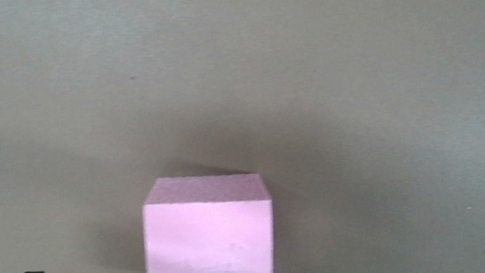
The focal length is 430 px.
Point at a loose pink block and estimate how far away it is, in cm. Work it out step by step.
Pixel: (209, 252)
Edges: (145, 253), (272, 249)
Span in the image = sqrt((272 - 145)^2 + (253 - 249)^2) = 127 px
True span: about 6.0 cm
Distance = focal length * true span / span in the image = 430 * 6.0 / 127 = 20.3 cm
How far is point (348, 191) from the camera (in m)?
0.26
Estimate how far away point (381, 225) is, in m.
0.26
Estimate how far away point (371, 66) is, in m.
0.25
